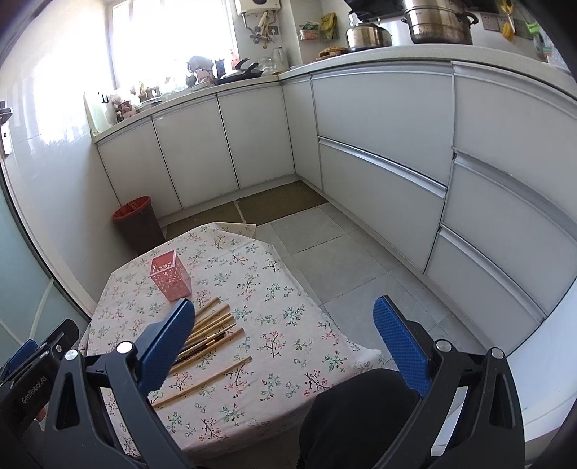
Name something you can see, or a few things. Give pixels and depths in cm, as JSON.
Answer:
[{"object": "floor tiles", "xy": [335, 260], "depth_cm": 91.0}]

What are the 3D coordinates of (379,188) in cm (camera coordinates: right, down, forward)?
(34.6, -18.4, 74.5)

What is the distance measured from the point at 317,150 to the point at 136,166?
42.07 inches

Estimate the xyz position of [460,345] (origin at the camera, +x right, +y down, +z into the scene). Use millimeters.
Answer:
(568, 344, 488)

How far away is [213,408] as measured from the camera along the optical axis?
0.944 ft

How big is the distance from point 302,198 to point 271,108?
2.004 feet

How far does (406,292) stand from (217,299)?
64.5cm

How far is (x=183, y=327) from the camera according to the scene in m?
0.093

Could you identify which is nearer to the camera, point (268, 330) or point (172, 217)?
point (268, 330)

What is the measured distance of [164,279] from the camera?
466 mm

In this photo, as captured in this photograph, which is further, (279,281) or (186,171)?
(186,171)

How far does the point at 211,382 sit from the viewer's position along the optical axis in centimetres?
33.1

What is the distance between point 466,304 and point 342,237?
0.636m

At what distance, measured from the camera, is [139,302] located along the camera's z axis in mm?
514

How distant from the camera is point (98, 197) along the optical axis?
34.89 inches

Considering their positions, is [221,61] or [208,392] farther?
[221,61]

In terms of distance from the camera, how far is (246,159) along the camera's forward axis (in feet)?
4.389

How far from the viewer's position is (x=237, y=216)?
1.322 metres
